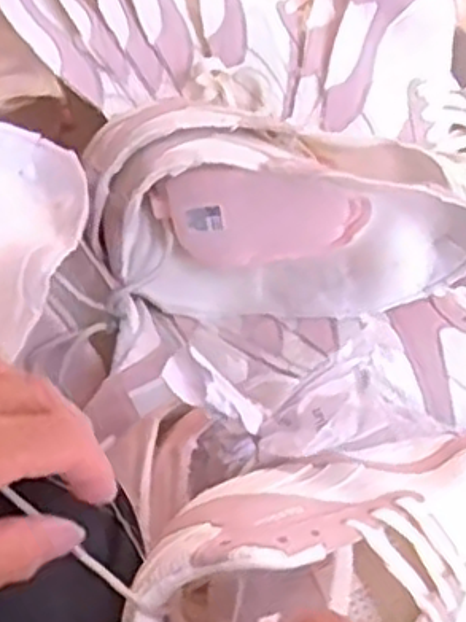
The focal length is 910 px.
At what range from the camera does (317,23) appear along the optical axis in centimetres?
62.0

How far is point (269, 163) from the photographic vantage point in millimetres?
503

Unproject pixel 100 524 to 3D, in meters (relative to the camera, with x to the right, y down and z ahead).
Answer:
(-0.056, 0.091, 0.393)

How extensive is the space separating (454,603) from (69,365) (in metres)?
0.300

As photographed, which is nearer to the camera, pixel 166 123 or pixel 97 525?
pixel 97 525

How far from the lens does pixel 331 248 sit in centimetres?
60.1

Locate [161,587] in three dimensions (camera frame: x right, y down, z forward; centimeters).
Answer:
(-3.0, 11.5, 38.2)

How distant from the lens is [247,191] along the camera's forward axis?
56.3 cm

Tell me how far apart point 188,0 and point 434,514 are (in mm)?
371

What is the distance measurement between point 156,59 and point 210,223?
0.379 ft

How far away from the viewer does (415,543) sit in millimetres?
405

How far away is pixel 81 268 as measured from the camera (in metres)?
0.593

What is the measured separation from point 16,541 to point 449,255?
352 millimetres

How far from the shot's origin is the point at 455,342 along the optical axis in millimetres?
586

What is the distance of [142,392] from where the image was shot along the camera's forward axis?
22.70 inches

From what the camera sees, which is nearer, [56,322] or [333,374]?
[333,374]

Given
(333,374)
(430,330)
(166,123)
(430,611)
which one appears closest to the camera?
(430,611)

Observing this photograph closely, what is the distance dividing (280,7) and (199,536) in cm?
39.0

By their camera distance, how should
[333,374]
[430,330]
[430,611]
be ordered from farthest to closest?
[430,330] > [333,374] > [430,611]

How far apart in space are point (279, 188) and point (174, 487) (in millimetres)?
198

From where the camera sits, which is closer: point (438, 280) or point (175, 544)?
point (175, 544)

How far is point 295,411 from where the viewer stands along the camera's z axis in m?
0.443

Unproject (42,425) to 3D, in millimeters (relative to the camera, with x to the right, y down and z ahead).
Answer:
(-64, 38, 308)
